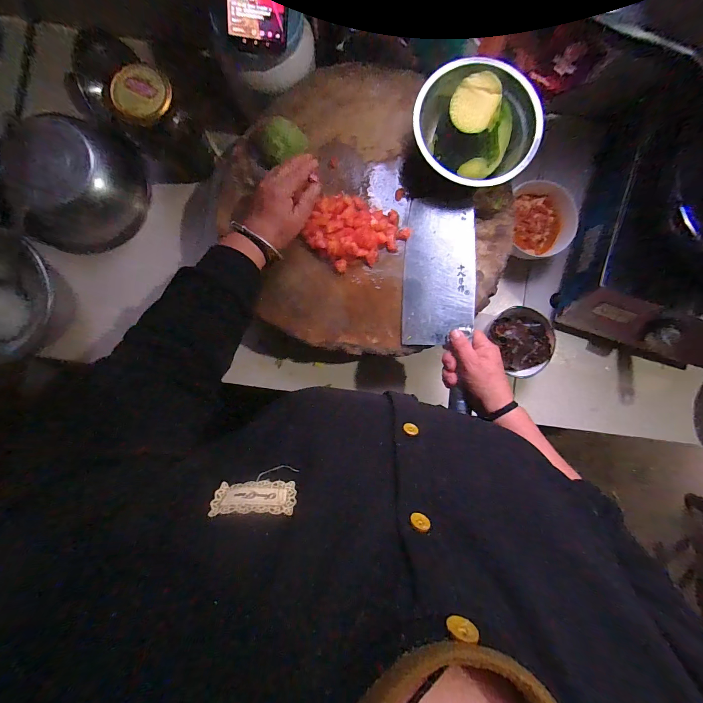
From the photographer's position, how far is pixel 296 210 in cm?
39.8

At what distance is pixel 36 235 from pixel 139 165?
0.190 metres

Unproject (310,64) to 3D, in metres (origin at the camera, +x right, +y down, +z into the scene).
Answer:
(-0.058, -0.409, 0.453)

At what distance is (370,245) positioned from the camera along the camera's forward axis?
0.443 meters

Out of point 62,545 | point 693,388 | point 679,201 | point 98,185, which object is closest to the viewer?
point 62,545

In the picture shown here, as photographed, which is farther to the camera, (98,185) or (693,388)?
(693,388)

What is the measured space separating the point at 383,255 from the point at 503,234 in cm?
18.0

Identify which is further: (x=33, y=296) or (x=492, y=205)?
(x=33, y=296)

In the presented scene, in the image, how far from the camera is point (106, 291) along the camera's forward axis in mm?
576

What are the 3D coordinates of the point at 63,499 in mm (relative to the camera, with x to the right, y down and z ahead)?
(-249, 128, 275)

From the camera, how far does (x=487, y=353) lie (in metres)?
0.401

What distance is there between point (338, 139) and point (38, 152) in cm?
43.1

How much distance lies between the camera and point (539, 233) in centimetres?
54.4

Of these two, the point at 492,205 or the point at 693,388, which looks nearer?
the point at 492,205

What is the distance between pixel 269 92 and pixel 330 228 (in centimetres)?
19.6

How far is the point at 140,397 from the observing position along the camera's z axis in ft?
1.105

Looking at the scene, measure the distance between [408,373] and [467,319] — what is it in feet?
0.534

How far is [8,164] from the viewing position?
17.48 inches

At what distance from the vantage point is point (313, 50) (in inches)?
18.03

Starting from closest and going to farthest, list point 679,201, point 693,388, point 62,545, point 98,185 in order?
point 62,545 → point 679,201 → point 98,185 → point 693,388

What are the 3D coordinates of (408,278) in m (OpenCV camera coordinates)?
(0.082, -0.105, 0.456)

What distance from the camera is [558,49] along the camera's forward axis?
1.381ft

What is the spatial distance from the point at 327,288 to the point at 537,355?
14.39 inches
